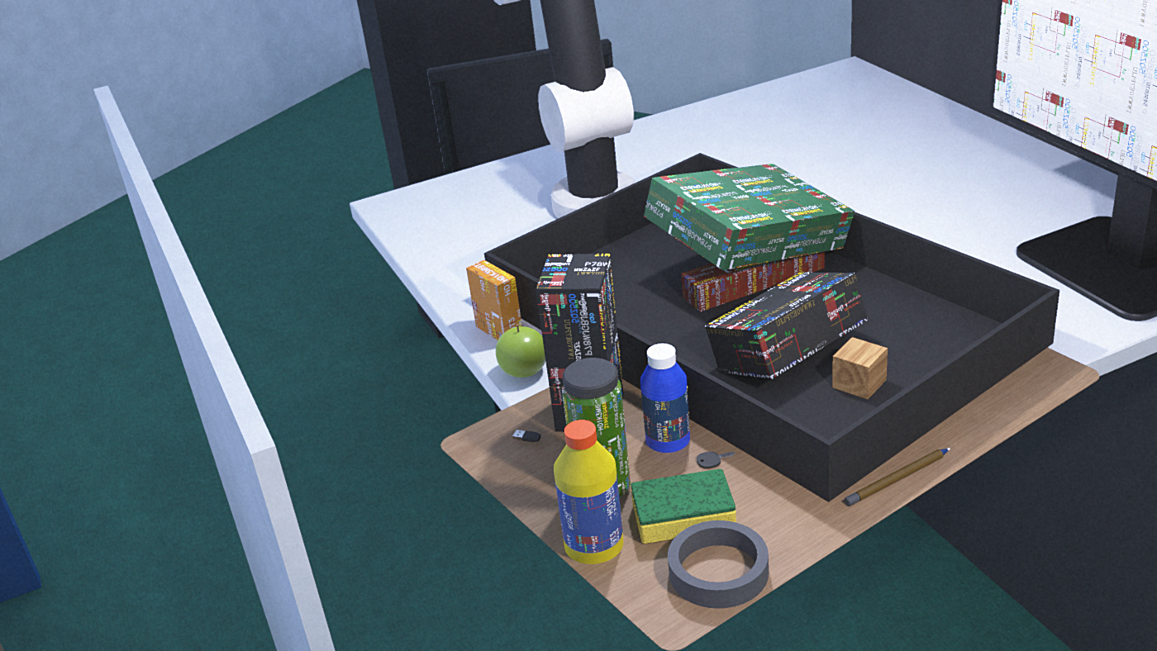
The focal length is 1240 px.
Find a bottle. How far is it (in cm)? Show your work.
Position in the image: (588, 496)
Edges: (557, 495), (617, 488)
Size in the image = √((617 - 557)² + (495 - 488)²) = 60 px
Physical size ≈ 5.9 cm
Depth = focal length × physical size / size in the image = 1240 × 5.9 / 60 = 121.9 cm
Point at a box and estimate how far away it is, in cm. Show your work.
Position in the image: (786, 324)
Edges: (717, 363), (858, 285)
Size in the image = √((858 - 717)² + (363 - 285)²) = 161 px
Physical size ≈ 19.3 cm
Depth = focal length × physical size / size in the image = 1240 × 19.3 / 161 = 148.6 cm
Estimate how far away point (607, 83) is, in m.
1.780
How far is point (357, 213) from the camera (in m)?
1.970
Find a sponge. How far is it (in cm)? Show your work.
Position in the image: (680, 503)
Edges: (635, 513), (733, 498)
Size in the image = √((733 - 635)² + (513 - 498)²) = 99 px
Physical size ≈ 10.1 cm
Depth = focal length × physical size / size in the image = 1240 × 10.1 / 99 = 126.5 cm
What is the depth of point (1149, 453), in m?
1.941
